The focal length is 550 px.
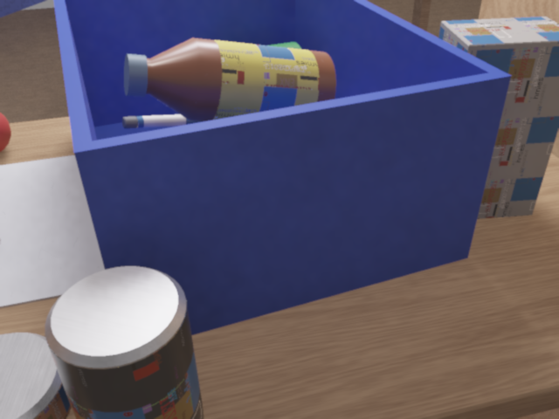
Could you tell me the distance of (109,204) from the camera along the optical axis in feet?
1.101

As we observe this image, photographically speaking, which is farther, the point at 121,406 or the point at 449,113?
the point at 449,113

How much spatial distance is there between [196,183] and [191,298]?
96mm

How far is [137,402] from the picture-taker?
286mm

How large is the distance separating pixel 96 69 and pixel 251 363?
0.441m

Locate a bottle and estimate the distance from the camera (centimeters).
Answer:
(230, 78), 40.3 centimeters

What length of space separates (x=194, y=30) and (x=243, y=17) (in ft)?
0.213

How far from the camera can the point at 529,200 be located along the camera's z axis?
530mm

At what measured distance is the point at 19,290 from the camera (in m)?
0.462

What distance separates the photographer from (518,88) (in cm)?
46.0

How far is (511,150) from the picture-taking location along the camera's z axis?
49.5 centimetres

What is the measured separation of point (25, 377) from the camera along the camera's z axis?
1.144 feet

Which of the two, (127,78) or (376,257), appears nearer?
(127,78)

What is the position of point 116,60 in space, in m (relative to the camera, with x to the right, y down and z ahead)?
(-0.199, -0.182, 0.673)

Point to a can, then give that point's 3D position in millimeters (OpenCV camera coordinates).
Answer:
(126, 346), at (-76, 68, 271)

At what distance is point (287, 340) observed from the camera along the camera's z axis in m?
0.415

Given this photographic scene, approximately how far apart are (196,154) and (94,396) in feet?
0.484

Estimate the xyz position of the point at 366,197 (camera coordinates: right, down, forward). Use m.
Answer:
(0.064, -0.009, 0.407)

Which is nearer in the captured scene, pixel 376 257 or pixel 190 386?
pixel 190 386
